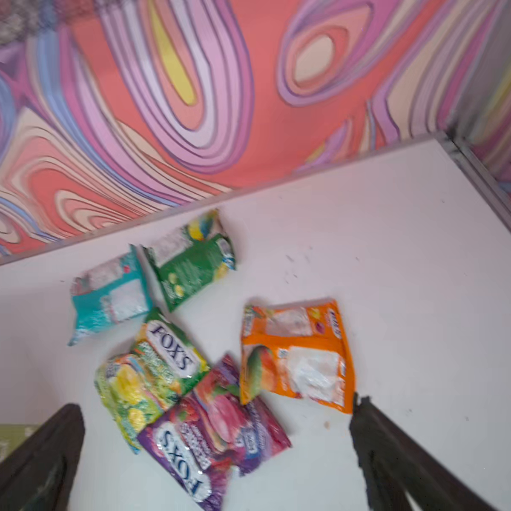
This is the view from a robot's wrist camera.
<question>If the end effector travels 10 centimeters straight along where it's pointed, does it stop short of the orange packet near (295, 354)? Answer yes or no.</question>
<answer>Yes</answer>
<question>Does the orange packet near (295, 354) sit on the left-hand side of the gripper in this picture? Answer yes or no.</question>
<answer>No</answer>
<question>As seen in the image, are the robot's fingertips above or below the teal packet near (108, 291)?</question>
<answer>Below</answer>
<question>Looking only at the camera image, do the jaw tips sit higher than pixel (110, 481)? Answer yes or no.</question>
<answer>Yes</answer>
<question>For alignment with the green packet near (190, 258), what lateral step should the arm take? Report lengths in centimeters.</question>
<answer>Left: 4.5 centimeters</answer>
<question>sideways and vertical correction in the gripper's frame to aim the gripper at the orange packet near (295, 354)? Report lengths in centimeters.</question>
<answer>Right: 10.0 centimeters, down: 17.9 centimeters</answer>
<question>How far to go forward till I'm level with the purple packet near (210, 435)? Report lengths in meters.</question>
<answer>Around 0.157 meters</answer>
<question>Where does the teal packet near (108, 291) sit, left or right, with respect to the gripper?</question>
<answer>Left</answer>
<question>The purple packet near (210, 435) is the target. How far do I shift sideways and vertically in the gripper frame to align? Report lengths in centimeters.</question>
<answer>Left: 0.8 centimeters, down: 25.0 centimeters</answer>
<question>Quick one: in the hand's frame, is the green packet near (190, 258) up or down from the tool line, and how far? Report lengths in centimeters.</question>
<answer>Down: 13.2 centimeters</answer>
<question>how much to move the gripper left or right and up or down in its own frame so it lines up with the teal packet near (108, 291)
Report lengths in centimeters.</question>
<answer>Left: 18.9 centimeters, down: 18.7 centimeters</answer>
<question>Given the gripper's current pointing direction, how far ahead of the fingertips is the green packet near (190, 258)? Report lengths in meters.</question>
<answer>Around 0.368 meters</answer>
